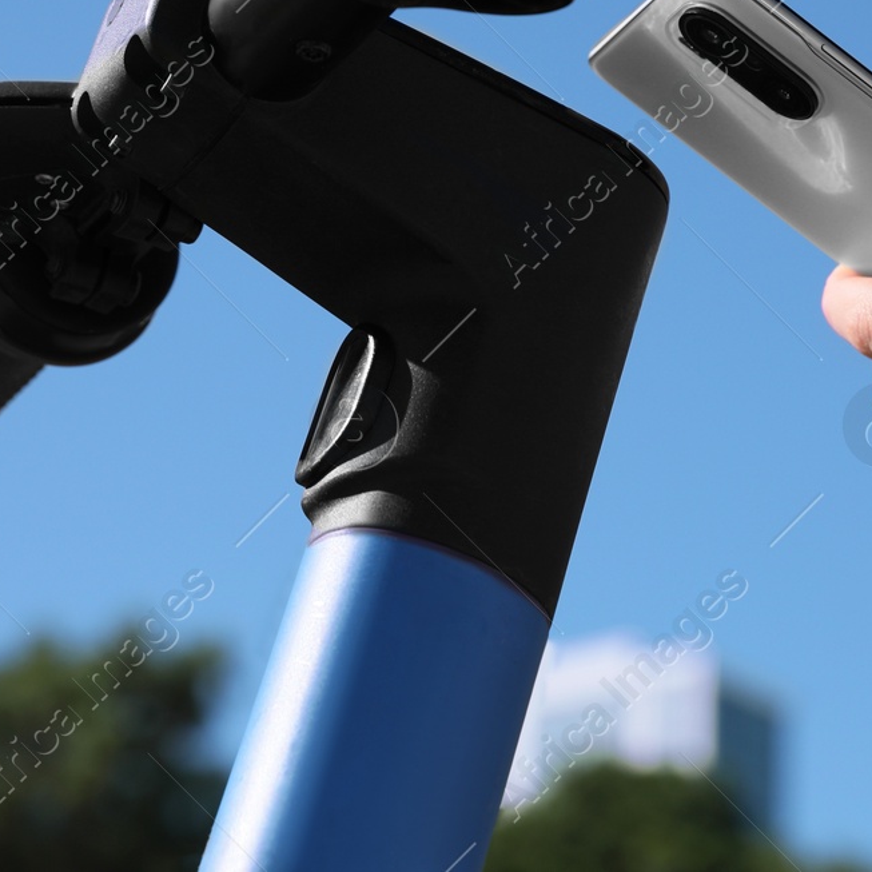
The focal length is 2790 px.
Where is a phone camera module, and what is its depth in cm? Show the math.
Position in the image: (748, 63)
Edges: (681, 14), (812, 112)
Size in the image = √((812 − 681)² + (112 − 14)²) = 164 px
Actual size ≈ 3.8 cm
Distance = focal length × actual size / size in the image = 2790 × 3.8 / 164 = 64.6 cm
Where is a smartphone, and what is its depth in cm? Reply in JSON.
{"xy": [813, 131], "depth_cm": 66.1}
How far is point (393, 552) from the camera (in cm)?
57.2
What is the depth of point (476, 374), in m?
0.59
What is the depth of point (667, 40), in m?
0.66
